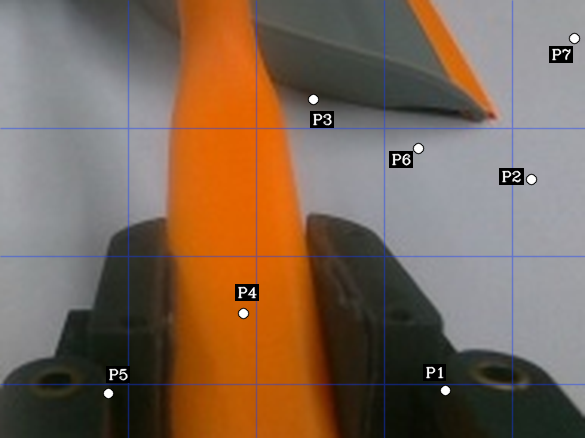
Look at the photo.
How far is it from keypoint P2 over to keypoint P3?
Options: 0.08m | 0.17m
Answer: 0.08m
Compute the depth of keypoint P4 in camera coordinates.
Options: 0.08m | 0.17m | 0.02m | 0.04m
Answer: 0.08m
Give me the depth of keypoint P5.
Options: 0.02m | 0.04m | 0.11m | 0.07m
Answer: 0.07m
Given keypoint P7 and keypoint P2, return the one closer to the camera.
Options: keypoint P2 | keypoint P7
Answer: keypoint P2
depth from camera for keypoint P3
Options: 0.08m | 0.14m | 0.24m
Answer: 0.24m
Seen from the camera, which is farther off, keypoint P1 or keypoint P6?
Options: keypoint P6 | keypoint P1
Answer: keypoint P6
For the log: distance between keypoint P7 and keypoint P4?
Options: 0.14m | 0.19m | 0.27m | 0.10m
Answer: 0.27m
